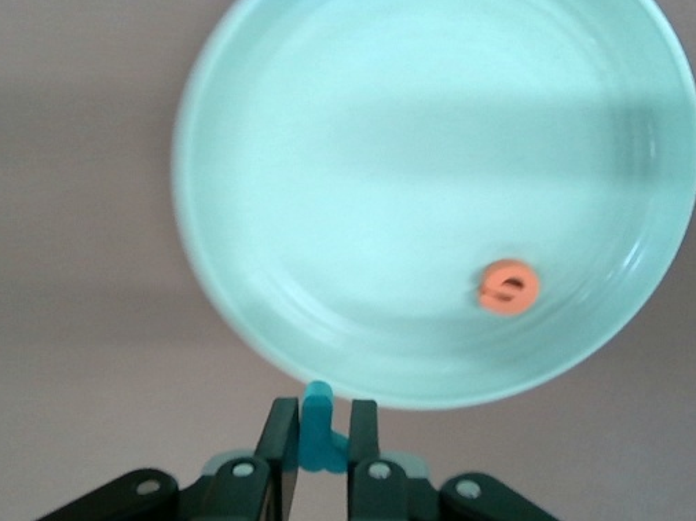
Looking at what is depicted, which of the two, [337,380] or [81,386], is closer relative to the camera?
[337,380]

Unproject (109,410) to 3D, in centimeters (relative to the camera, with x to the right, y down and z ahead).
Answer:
(-12.8, 8.0, 29.2)

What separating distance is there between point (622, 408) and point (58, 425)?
0.304 m

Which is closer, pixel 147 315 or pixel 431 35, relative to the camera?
pixel 431 35

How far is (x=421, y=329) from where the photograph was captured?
253 millimetres

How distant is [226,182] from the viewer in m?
0.218

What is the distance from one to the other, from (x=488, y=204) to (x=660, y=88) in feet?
0.252

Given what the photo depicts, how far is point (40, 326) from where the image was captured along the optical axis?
0.269 metres

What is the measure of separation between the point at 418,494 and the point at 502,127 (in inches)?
5.86

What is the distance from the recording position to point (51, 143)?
0.227 m

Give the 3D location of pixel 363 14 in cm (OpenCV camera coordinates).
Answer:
(0.6, -9.2, 19.4)

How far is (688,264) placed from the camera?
9.36 inches

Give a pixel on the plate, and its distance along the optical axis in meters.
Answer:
(443, 114), 0.211 meters

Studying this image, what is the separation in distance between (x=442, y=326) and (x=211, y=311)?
0.111 m

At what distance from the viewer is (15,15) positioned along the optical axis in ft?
0.671

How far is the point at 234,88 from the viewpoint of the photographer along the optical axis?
0.652 feet

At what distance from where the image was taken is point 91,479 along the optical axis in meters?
0.316

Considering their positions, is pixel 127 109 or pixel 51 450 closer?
pixel 127 109
